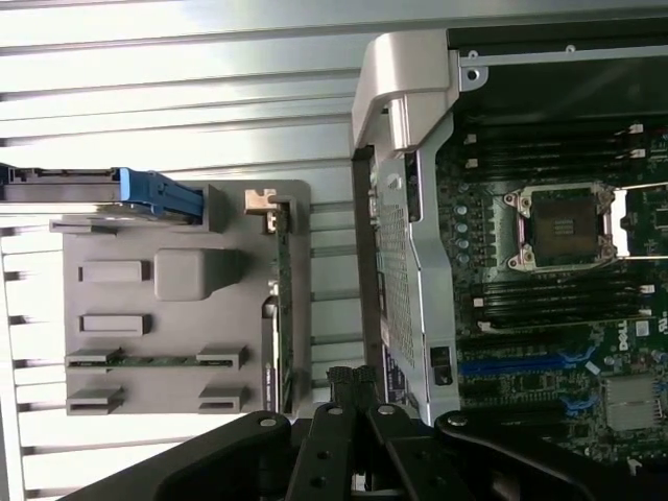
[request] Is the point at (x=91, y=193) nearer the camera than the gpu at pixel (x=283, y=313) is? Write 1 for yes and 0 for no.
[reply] 1
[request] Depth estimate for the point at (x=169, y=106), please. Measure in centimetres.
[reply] The point at (x=169, y=106) has a depth from the camera of 36.7cm.
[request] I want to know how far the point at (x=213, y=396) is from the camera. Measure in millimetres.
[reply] Measured from the camera, the point at (x=213, y=396) is 347mm away.
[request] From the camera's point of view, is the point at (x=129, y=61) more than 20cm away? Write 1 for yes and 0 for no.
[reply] 1
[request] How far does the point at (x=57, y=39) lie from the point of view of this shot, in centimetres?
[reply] The point at (x=57, y=39) has a depth from the camera of 36.5cm.
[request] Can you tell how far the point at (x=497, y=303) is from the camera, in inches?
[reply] From the lens, the point at (x=497, y=303) is about 13.9in away.
